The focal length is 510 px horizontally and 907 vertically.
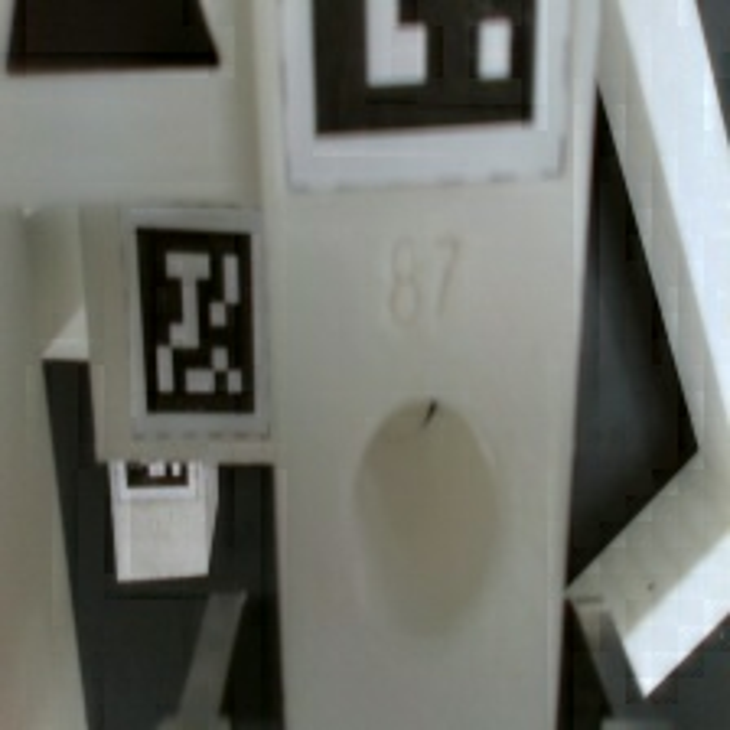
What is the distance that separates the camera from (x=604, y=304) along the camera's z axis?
8.12 inches

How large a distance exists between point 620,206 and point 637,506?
3.00 inches

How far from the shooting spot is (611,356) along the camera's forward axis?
0.211 m

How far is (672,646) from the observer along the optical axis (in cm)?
20.5

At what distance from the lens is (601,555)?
8.94 inches

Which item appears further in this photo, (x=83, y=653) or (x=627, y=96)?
(x=83, y=653)

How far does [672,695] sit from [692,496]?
6.8 centimetres

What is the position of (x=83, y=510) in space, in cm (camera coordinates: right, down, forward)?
(-11.5, 3.4, 20.7)

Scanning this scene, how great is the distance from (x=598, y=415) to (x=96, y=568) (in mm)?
211

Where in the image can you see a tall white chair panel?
(425, 360)

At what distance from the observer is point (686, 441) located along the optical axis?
0.724 feet

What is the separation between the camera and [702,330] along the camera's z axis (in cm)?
18.2

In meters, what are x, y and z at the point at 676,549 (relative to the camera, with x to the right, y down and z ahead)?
(0.123, 0.043, 0.208)

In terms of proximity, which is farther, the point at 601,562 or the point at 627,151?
the point at 601,562

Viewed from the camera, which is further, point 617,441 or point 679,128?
point 617,441

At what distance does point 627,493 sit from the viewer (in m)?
0.223

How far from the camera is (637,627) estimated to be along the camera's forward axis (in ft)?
0.668

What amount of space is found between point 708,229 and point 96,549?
0.238 metres
